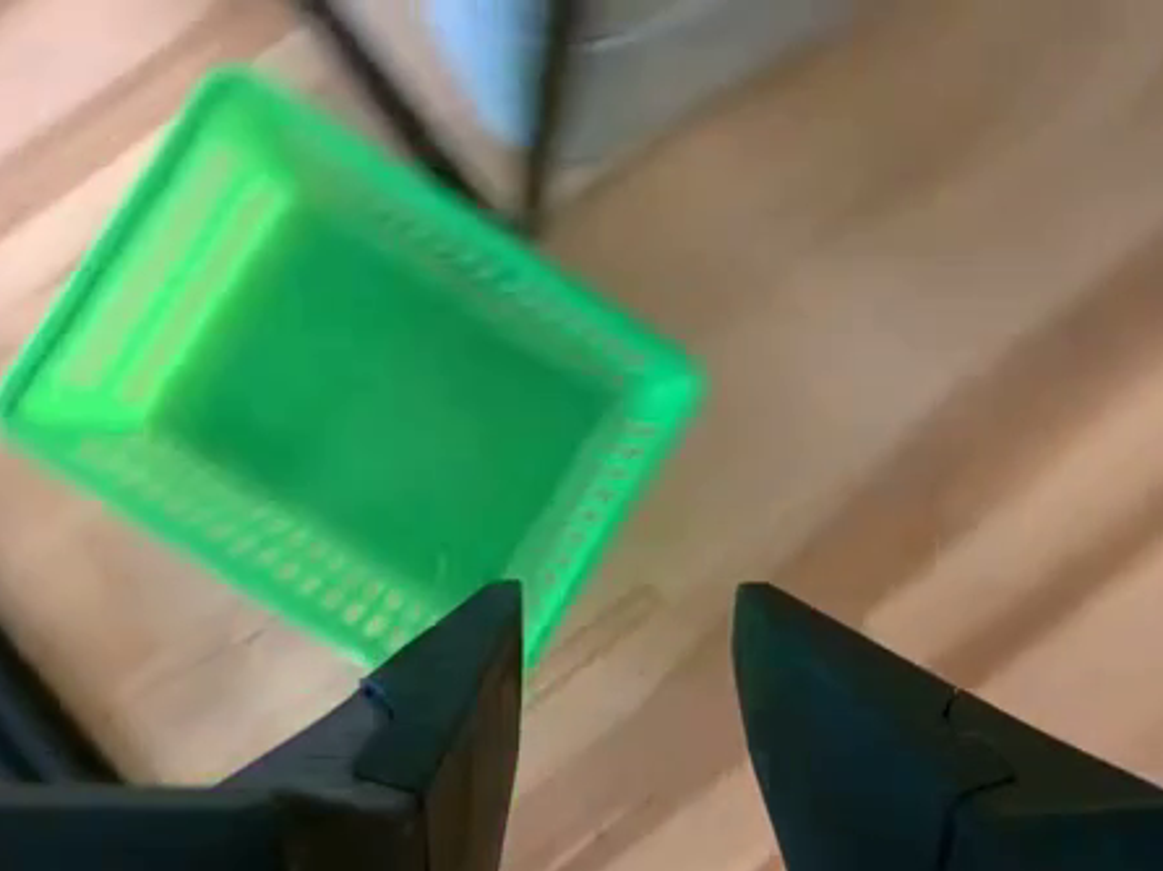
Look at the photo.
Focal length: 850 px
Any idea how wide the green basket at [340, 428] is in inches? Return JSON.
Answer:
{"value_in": 6.1}
